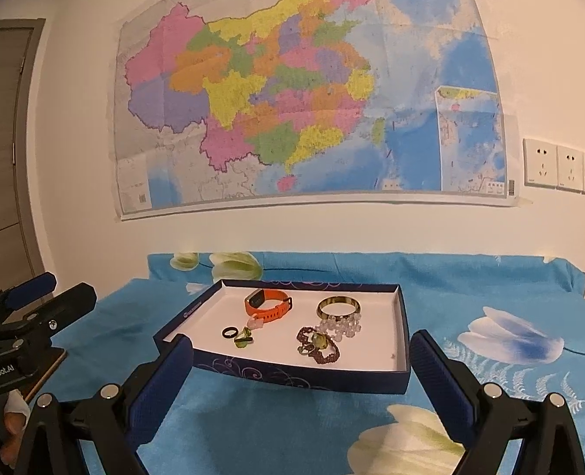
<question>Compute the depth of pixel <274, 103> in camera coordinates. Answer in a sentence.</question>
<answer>From the lens, pixel <274, 103> is about 0.448 metres away.</answer>
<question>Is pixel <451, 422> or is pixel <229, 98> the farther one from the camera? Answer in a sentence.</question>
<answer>Between pixel <451, 422> and pixel <229, 98>, the one lying at greater depth is pixel <229, 98>.</answer>
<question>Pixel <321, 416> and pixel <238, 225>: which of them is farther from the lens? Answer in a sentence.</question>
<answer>Of pixel <321, 416> and pixel <238, 225>, the one sitting further away is pixel <238, 225>.</answer>
